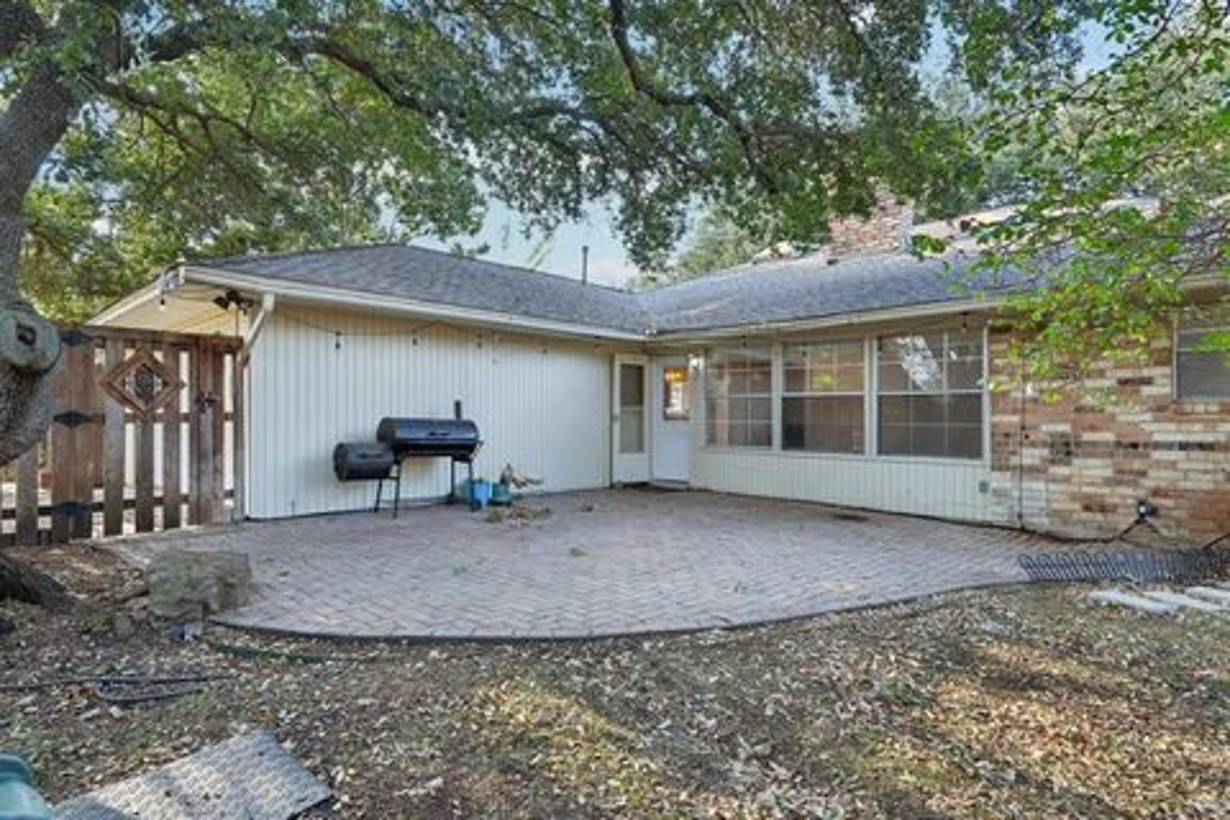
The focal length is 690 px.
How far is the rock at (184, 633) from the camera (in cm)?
381.2
